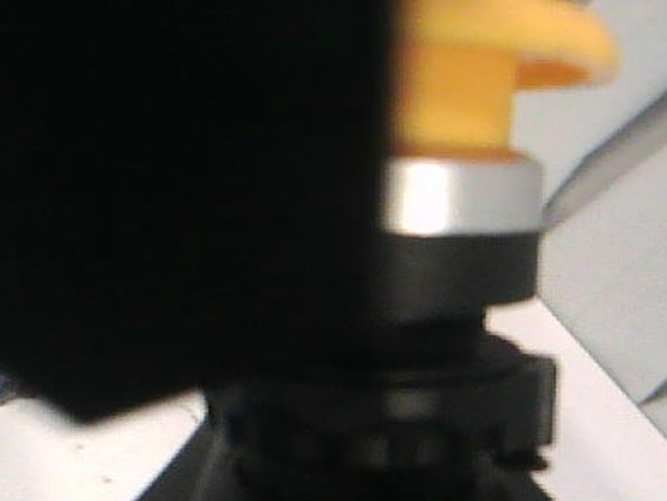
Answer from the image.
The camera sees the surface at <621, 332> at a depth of fifty-two centimetres.
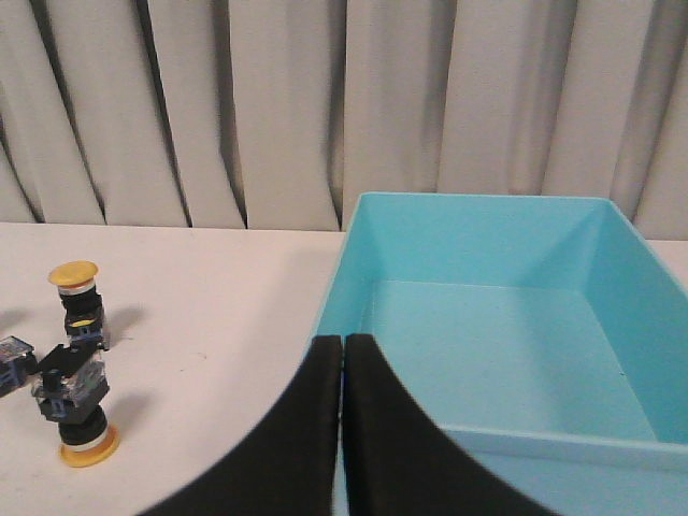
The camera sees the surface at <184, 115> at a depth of sixty-two centimetres.
